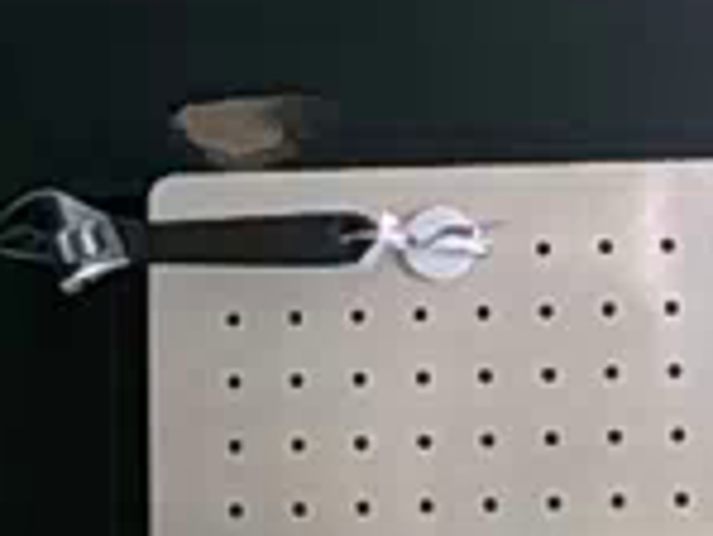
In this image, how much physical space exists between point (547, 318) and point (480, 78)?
12.5 centimetres

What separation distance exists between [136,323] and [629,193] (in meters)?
0.25

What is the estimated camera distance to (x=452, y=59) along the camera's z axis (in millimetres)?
520

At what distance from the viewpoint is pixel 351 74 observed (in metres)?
0.52

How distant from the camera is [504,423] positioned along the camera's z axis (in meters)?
0.48

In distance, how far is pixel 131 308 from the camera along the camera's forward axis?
514 millimetres

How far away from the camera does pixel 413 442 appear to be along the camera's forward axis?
1.585 ft

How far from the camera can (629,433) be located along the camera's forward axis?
0.48 m

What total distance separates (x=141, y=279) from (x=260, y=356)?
7.5 cm

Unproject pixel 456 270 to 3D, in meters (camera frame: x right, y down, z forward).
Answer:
(0.047, 0.001, 0.487)

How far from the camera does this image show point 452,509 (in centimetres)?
47.9

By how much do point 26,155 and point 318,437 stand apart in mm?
205

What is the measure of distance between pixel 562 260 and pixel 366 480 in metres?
0.14

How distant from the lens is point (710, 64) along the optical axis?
1.687ft

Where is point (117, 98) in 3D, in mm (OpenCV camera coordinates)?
(-121, -87, 524)

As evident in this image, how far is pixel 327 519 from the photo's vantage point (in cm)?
48.0

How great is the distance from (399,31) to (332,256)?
0.16 meters

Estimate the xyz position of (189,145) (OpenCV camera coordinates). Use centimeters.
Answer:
(-8.4, -6.2, 52.1)
